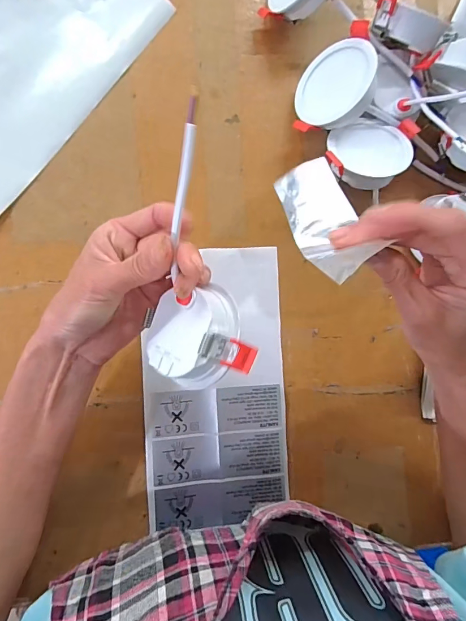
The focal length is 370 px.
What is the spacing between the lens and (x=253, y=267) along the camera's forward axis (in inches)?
13.43

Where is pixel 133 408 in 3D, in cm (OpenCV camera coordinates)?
(-8.9, 8.7, 32.5)

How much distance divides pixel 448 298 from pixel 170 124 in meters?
0.27

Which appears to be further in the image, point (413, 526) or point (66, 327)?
point (413, 526)

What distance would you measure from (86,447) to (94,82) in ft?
1.05

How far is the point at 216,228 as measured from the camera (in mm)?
336

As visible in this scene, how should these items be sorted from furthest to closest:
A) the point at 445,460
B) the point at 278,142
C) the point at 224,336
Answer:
the point at 278,142 > the point at 445,460 > the point at 224,336

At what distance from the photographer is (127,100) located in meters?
0.33

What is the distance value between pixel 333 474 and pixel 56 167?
0.38 m

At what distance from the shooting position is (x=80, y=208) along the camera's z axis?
32.4 cm

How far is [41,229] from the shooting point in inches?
12.51

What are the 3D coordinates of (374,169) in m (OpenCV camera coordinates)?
(0.120, -0.119, 0.310)

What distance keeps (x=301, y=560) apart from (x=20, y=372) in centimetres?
21.8

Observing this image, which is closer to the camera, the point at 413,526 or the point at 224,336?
the point at 224,336

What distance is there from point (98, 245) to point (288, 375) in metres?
0.20

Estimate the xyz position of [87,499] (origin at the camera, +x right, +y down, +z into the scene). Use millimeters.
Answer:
(-127, 166, 321)

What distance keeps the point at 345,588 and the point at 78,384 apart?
0.21 metres

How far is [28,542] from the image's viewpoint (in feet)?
0.90

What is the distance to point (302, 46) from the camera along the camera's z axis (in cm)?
34.8

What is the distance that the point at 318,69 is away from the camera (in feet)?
1.06

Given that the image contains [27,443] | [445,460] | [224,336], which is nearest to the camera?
[224,336]

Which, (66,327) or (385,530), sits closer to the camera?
(66,327)

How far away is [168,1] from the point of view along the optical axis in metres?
0.33
